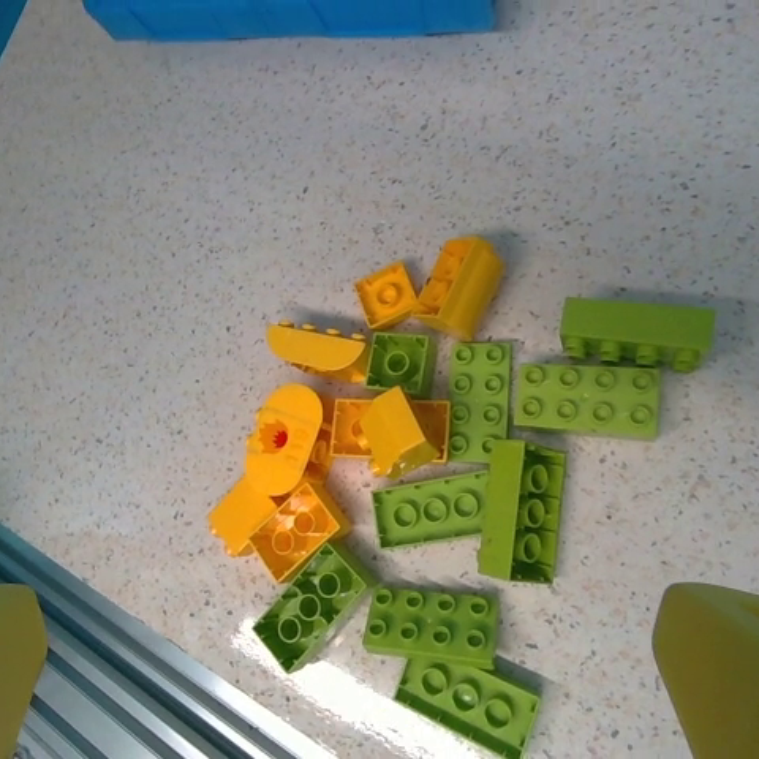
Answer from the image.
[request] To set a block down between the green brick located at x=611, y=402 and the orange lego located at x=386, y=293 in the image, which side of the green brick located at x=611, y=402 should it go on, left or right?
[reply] Left
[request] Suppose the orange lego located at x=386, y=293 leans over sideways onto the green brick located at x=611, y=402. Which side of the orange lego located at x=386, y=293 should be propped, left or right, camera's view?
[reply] Right
